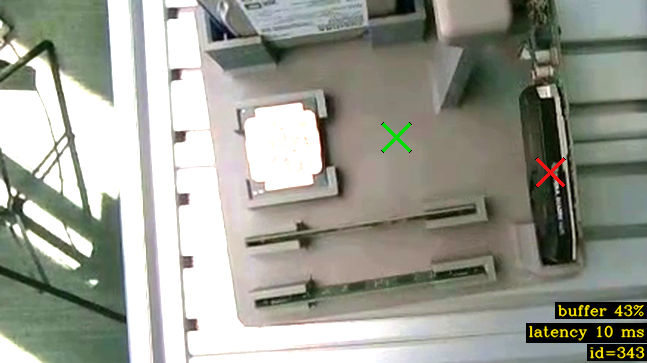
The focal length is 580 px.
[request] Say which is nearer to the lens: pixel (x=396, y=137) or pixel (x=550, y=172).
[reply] Pixel (x=550, y=172)
